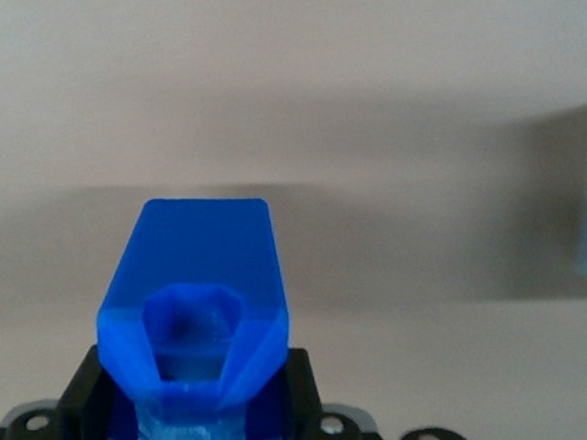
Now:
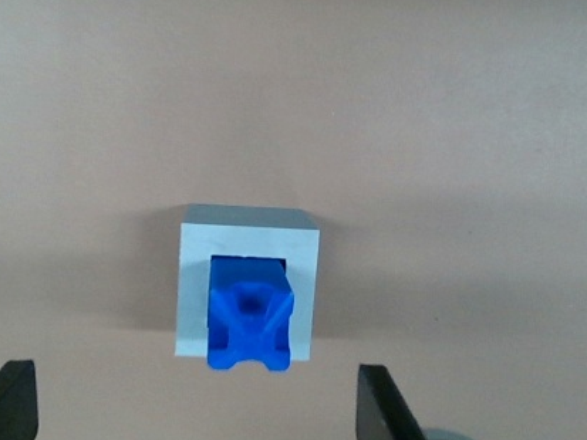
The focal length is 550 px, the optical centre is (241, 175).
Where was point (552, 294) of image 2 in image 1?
out of view
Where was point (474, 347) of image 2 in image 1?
out of view
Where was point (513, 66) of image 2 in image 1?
out of view
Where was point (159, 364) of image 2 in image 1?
[542, 348]
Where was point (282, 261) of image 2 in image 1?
out of view
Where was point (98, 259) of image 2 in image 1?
[463, 198]
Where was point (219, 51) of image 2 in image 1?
out of view
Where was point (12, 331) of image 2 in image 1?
[325, 317]
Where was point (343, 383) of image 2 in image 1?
out of view
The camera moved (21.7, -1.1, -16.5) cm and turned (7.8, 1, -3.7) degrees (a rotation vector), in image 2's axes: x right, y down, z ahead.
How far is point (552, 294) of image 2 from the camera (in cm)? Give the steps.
In image 1: out of view, so can't triangulate
Depth ~ 45.4 cm
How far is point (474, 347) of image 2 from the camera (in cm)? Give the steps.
In image 1: out of view, so can't triangulate
Depth ~ 45.6 cm
